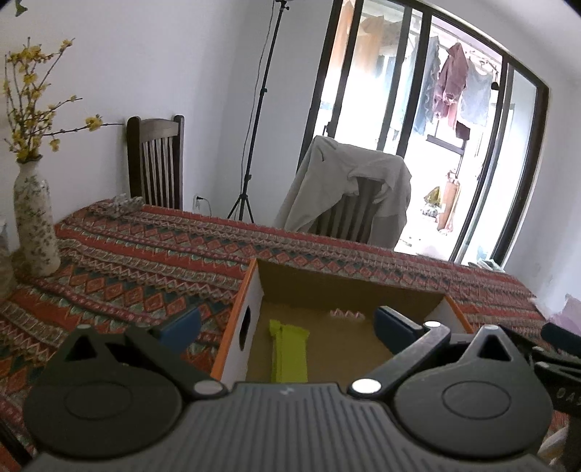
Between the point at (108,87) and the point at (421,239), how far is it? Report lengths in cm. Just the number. 342.3
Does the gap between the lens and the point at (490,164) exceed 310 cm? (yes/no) no
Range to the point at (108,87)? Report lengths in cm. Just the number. 51.4
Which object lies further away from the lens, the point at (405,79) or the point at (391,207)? point at (405,79)
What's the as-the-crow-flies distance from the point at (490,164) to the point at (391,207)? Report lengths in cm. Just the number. 164.6
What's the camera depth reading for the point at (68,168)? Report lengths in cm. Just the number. 46.3
